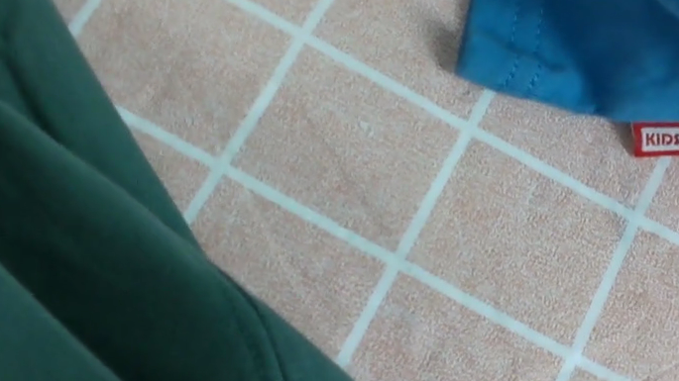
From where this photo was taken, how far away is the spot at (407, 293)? 20.9 cm
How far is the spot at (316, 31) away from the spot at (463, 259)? 6.9 cm
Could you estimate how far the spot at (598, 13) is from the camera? 20.7 cm
